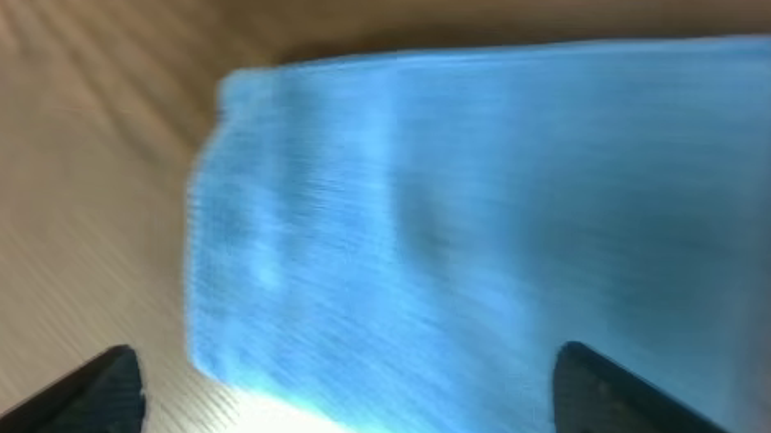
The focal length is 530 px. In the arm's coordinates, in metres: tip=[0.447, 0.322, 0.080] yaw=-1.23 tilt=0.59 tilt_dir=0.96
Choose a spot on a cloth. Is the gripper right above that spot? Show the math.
Cloth: at (469, 207)
Where the gripper would land: (431, 308)
Offset right in the image ~ 0.012 m
Offset up in the image ~ 0.033 m
Image right, in the arm's axes = (cos(yaw), sin(yaw)) = (cos(-1.23), sin(-1.23)) = (0.334, -0.942)
Image up, in the arm's axes = (-sin(yaw), cos(yaw)) = (0.942, 0.334)
Move = offset right * image right + offset up * image up = 0.012 * (0.334, -0.942) + 0.033 * (0.942, 0.334) = (0.035, 0.000) m
New position = tip + move = (0.447, 0.322) + (0.035, 0.000) = (0.482, 0.322) m
Length of the move = sqrt(0.035**2 + 0.000**2) = 0.035 m
Lined up (within 0.02 m)? 0.035 >= 0.02, so no
